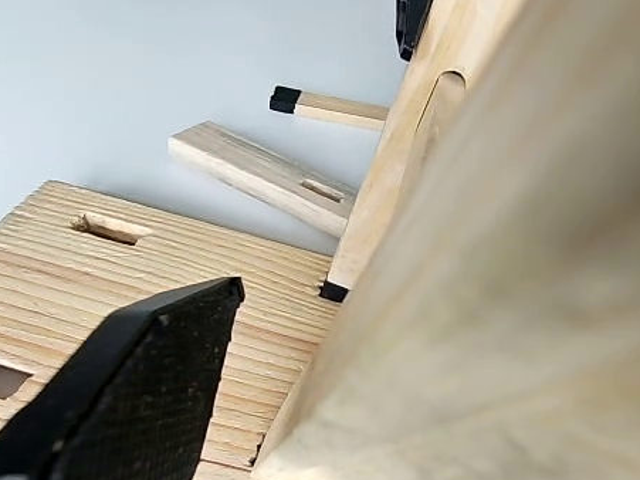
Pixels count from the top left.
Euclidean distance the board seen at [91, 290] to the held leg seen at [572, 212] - 197 millimeters.
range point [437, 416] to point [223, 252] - 170 millimeters.
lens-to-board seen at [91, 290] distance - 197 millimeters.
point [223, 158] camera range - 283 millimeters.
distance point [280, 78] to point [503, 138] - 346 millimeters.
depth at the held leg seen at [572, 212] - 46 millimeters.
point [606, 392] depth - 47 millimeters.
